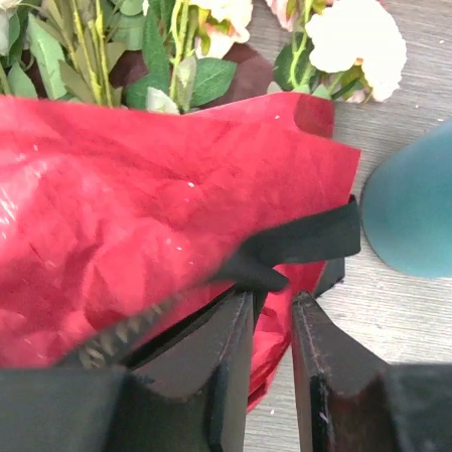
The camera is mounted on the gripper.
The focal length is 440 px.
**Question:** Does aligning the hand with the dark red paper seen at column 116, row 196 involve moving right?
**Answer:** No.

**Question:** If the hand keeps moving straight where it points, how far until the fingertips are level with the dark red paper seen at column 116, row 196?
**Answer:** 0.029m.

